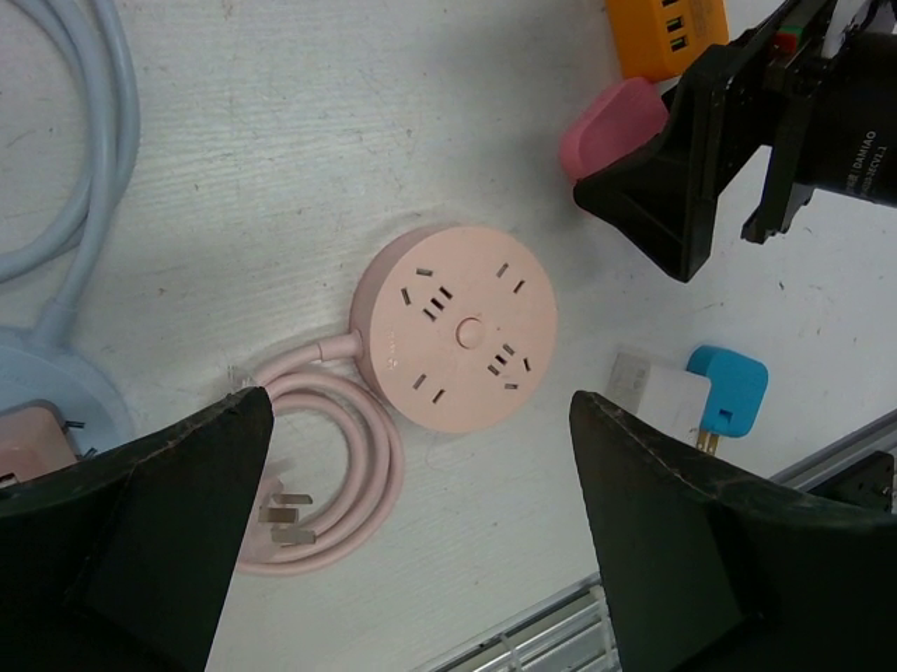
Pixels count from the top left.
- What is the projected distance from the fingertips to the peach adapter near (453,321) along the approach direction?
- About 9 centimeters.
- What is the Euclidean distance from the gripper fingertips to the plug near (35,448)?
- About 11 centimeters.
